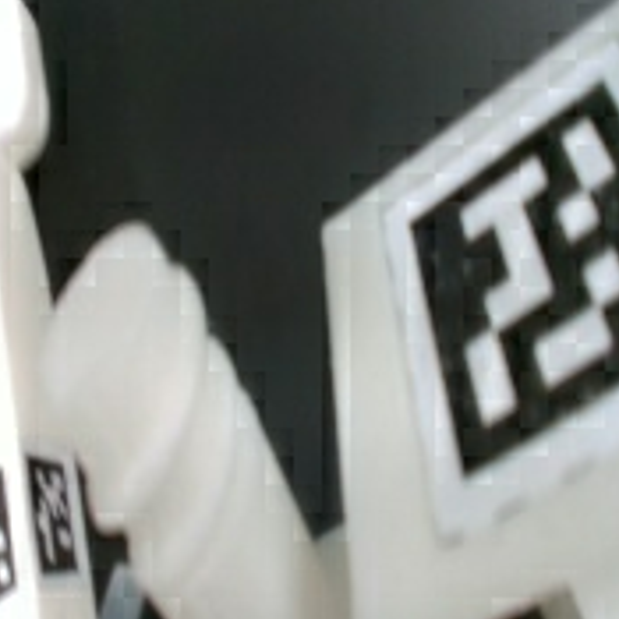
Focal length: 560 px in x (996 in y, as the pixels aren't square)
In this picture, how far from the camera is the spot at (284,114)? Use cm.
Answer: 18.8 cm
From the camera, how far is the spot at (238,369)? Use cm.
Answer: 17.9 cm
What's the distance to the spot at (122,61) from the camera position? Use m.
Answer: 0.199 m
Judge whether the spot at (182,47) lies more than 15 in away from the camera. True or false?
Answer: false
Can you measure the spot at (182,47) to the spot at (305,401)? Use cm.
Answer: 8.4 cm
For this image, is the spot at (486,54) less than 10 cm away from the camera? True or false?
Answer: false
